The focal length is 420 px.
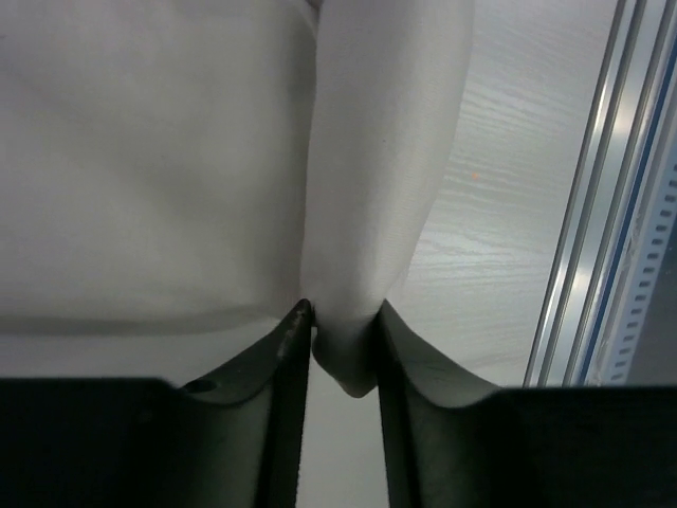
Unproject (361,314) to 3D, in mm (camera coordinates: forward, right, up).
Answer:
(130, 5, -18)

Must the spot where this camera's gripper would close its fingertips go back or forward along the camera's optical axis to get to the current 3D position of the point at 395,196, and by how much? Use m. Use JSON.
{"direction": "back", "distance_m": 0.021}

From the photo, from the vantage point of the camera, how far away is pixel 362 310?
0.129 metres

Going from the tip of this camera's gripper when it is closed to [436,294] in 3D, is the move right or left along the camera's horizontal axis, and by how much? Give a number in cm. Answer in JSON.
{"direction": "right", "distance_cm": 4.9}

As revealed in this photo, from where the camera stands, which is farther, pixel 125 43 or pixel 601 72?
pixel 601 72

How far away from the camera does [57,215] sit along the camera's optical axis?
12.6 cm

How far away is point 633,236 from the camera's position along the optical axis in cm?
29.2

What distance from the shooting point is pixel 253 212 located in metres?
0.156

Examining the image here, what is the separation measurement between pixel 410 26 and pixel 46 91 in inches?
4.22

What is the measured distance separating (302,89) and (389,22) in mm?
43

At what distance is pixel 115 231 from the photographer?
135 millimetres

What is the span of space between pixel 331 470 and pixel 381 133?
6.70 inches

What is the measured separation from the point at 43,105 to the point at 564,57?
0.770ft

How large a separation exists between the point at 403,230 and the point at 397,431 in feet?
0.226

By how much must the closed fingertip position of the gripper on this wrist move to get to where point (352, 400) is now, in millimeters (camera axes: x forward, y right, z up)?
(56, 6, -53)

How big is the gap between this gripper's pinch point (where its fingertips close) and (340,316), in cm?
1.8

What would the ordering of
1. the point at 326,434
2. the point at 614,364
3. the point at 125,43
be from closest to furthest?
the point at 125,43 < the point at 326,434 < the point at 614,364

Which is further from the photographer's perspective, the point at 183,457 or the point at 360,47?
the point at 360,47

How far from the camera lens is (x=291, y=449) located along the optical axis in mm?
92

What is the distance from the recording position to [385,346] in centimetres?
10.3

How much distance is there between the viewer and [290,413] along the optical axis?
0.293ft

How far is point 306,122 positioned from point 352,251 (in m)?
0.059

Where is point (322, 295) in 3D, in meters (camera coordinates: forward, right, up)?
(0.136, -0.007, -0.013)

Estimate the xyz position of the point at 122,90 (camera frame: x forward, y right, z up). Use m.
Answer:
(0.126, -0.068, 0.051)

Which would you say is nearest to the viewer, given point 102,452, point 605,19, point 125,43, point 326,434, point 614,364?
point 102,452

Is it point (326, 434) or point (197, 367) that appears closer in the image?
point (197, 367)

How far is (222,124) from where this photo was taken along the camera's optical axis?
0.143 meters
